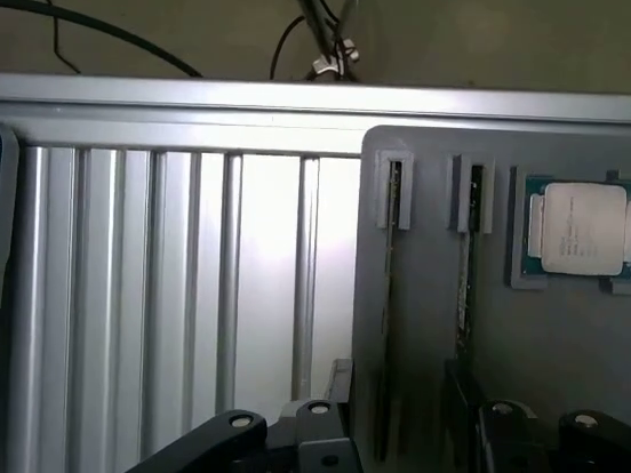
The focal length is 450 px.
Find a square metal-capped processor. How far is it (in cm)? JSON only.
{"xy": [580, 224], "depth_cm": 20.6}
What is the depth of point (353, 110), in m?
0.230
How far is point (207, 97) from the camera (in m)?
0.232
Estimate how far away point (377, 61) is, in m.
1.095
